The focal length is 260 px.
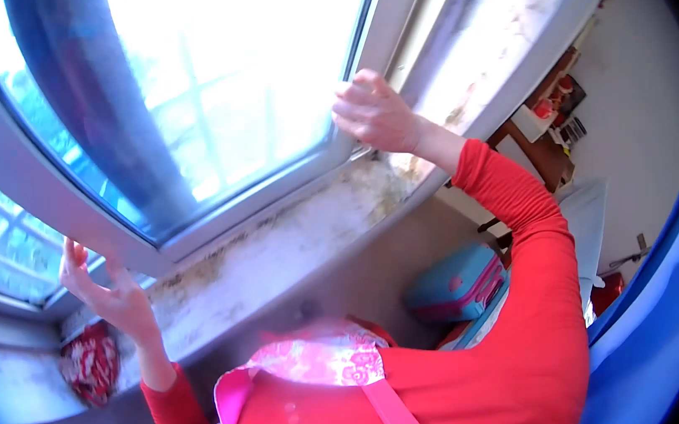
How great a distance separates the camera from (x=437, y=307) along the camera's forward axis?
40.03 inches

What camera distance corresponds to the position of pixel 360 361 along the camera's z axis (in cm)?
23.7

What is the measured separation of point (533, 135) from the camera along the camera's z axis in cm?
107.6

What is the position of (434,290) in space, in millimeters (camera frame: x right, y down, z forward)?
(418, 344, 1040)

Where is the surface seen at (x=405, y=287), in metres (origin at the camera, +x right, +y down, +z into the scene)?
(0.317, 0.360, 1.160)

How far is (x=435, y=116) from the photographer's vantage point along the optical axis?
0.390 m

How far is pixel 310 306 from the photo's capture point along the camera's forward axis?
1.178 meters

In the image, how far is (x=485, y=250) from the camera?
1099 mm

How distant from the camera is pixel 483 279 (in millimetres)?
911

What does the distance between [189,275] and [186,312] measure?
0.221 ft

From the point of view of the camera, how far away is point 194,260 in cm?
39.1

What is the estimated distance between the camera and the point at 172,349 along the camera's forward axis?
12.81 inches

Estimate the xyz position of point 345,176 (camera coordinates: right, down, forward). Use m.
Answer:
(0.012, -0.074, 0.533)
